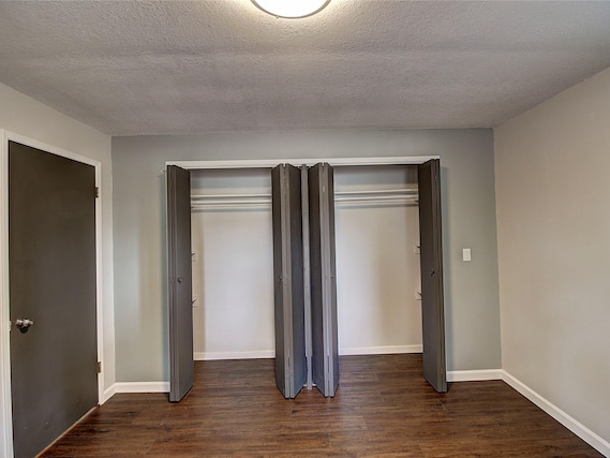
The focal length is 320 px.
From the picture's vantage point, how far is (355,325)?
3644 mm

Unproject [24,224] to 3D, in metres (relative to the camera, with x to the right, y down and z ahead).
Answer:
(-1.76, -0.03, 2.07)

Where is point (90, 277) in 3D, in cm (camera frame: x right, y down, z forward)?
(-175, 40, 268)

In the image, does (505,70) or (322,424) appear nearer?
(505,70)

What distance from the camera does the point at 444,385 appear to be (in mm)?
2750

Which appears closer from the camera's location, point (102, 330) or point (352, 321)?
point (102, 330)

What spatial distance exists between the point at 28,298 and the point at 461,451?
2921 mm

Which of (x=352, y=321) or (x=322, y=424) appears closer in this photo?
(x=322, y=424)

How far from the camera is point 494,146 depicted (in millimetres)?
2963

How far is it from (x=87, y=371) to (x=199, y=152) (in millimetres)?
2032

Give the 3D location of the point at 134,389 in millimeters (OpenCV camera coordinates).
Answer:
(-1535, 1452, 2955)

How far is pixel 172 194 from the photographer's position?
2.69 metres

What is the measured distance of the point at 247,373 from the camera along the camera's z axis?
3.24 meters

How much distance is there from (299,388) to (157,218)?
1.99m

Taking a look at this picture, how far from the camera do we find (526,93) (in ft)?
7.26

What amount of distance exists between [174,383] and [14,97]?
2327mm

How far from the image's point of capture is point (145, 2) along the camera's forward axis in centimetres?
128

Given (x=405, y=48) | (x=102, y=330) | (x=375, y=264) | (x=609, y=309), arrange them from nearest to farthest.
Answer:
(x=405, y=48) < (x=609, y=309) < (x=102, y=330) < (x=375, y=264)

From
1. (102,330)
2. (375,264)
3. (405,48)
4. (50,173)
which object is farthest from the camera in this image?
(375,264)

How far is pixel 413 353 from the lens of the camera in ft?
11.8

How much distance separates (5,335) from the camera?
1.92m

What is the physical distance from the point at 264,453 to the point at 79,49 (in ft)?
8.23

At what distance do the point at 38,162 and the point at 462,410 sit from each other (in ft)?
11.6
